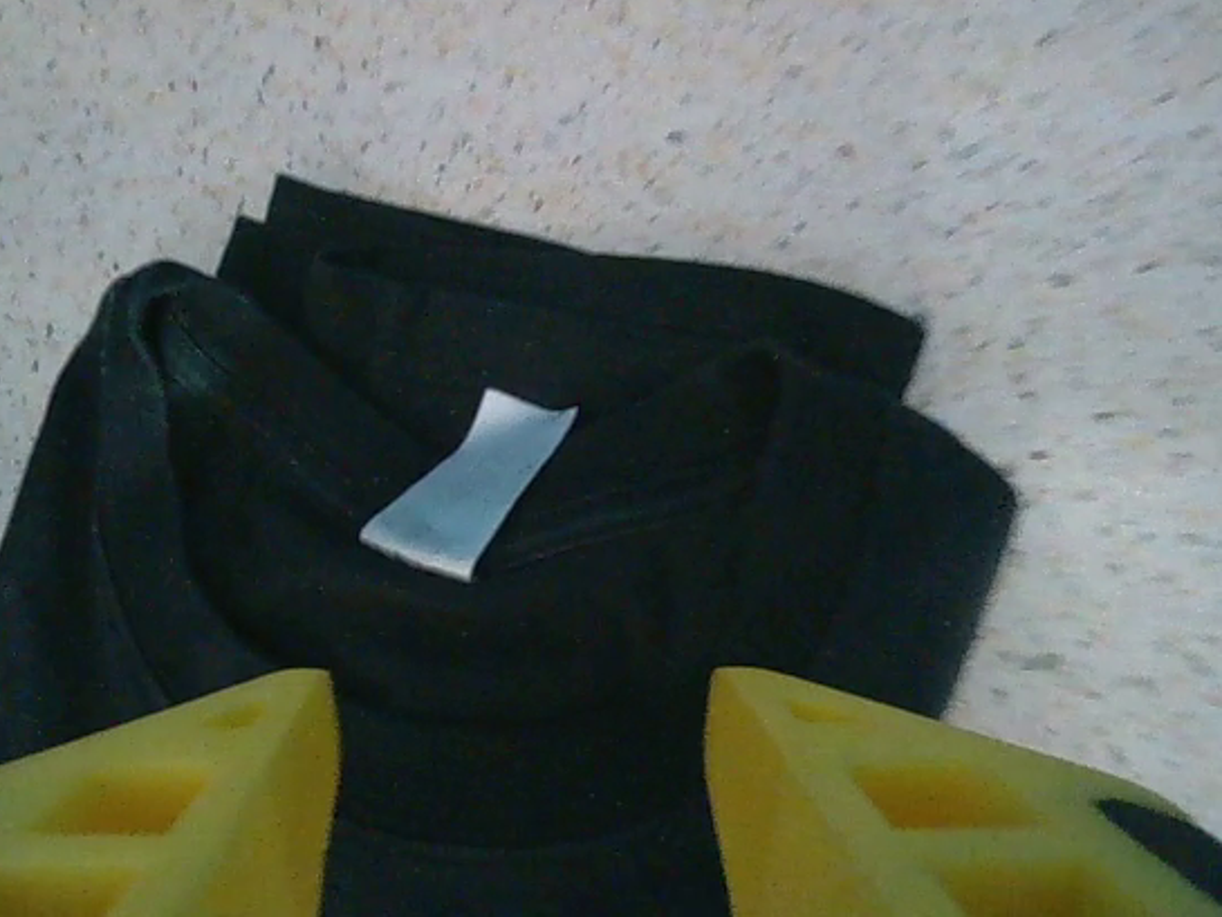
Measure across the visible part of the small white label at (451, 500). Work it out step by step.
Actual size ≈ 4.5 cm
Opposite edges: (410, 563), (518, 400)
Apparent size = √((518 - 410)² + (563 - 400)²) = 196 px
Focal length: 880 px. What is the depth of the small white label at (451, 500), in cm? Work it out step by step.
Depth = focal length × actual size / apparent size = 880 × 4.5 / 196 = 20.2 cm
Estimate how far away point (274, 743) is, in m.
0.073
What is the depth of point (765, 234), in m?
0.204
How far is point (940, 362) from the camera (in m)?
0.188
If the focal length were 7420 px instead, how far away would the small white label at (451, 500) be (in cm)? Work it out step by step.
Depth = focal length × actual size / apparent size = 7420 × 4.5 / 196 = 170.4 cm
